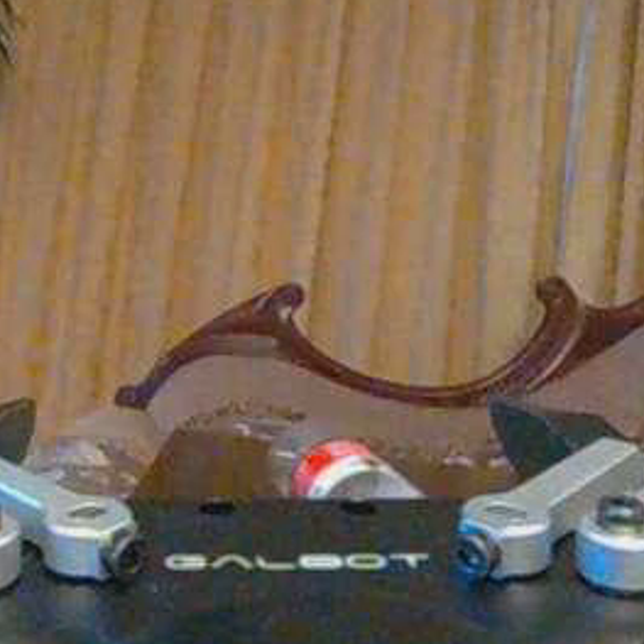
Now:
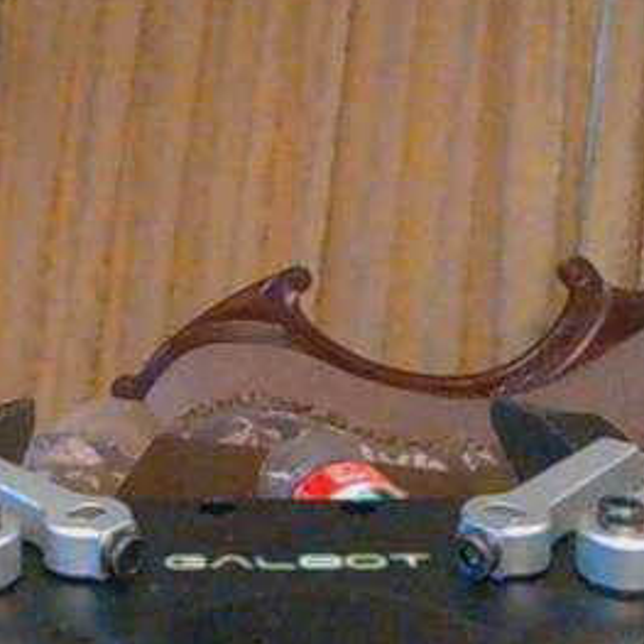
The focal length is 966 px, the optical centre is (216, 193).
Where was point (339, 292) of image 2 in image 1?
[330, 308]
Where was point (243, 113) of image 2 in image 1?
[240, 138]
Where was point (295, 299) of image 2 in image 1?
[288, 314]
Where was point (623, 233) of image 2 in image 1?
[598, 254]
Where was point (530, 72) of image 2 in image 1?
[511, 101]
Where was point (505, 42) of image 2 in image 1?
[488, 73]
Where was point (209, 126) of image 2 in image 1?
[207, 149]
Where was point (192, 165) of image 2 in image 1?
[190, 186]
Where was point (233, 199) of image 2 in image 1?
[230, 219]
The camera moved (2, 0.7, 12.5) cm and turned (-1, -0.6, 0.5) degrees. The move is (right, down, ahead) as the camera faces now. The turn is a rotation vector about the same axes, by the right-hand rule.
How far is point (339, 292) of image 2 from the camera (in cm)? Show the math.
Match in image 1: (330, 308)
Lens distortion: small
Without the rotation = (330, 308) rotated by (1, 0.6, -0.5) degrees = (341, 290)
Parallax in x = 341 - 339 = 2 px, too small to triangulate
Depth by eye ~ 244.7 cm
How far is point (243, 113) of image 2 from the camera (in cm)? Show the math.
Match in image 1: (240, 138)
Lens distortion: small
Without the rotation = (240, 138) rotated by (1, 0.6, -0.5) degrees = (250, 121)
Parallax in y = 121 - 113 = 8 px, too small to triangulate
Depth by eye ~ 246.9 cm
